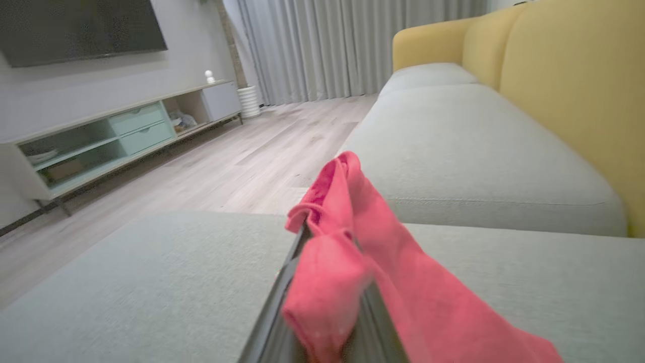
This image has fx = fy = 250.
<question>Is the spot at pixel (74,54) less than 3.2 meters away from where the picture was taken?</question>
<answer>yes</answer>
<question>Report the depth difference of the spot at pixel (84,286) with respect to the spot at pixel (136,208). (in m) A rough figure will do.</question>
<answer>about -1.1 meters</answer>
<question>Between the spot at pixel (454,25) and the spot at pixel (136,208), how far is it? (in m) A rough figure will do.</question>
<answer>about 2.8 meters</answer>
